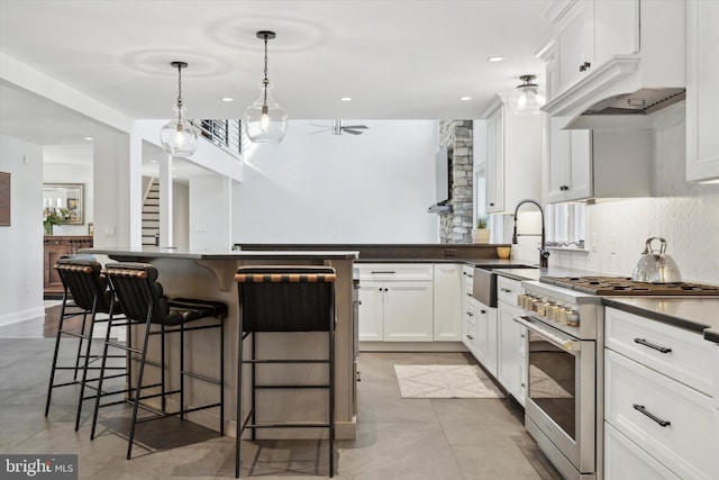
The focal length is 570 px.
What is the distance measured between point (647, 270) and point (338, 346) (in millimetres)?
1646

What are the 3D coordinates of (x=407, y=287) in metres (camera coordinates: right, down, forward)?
(0.46, 0.46, 5.54)

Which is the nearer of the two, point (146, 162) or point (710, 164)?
point (710, 164)

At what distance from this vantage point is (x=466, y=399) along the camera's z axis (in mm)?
3979

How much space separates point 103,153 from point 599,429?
5836 millimetres

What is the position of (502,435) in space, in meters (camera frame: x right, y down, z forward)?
(0.82, 1.12, 3.27)

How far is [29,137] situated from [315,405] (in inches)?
259

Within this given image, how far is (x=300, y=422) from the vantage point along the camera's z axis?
3236 mm

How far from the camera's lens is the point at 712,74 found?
2.07 metres

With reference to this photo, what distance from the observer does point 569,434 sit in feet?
8.13

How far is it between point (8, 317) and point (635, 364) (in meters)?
7.70

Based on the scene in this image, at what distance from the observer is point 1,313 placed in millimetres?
7289

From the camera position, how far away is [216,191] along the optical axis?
34.6ft

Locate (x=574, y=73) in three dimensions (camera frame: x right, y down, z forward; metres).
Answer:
(1.11, -0.86, 2.96)

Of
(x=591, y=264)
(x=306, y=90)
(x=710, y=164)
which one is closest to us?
(x=710, y=164)

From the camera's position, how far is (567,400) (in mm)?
2496

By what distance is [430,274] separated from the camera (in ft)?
18.1

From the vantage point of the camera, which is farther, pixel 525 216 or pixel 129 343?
pixel 525 216

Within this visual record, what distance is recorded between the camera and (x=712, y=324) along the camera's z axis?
1628 millimetres

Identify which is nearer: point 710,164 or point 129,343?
point 710,164

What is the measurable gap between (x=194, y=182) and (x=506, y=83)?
7192mm

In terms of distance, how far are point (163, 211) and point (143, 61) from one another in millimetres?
3404

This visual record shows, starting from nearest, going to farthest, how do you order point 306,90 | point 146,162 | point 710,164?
point 710,164 < point 306,90 < point 146,162
